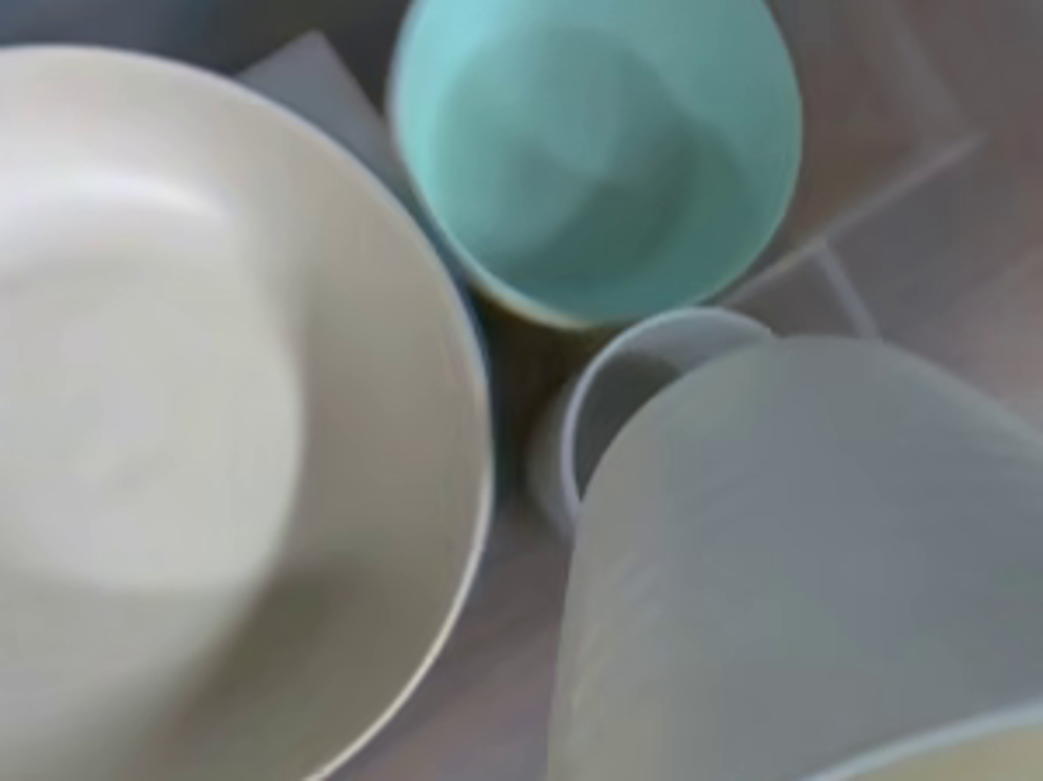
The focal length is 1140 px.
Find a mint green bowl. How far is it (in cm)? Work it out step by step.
Pixel: (598, 113)
Edges: (410, 170), (784, 46)
Size in the image = sqrt((784 - 410)^2 + (170 - 46)^2) = 394 px
True size ≈ 11.5 cm
Distance = focal length * true size / size in the image = 1140 * 11.5 / 394 = 33.3 cm
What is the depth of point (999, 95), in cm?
42.7
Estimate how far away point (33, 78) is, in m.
0.283
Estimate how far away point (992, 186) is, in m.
0.427
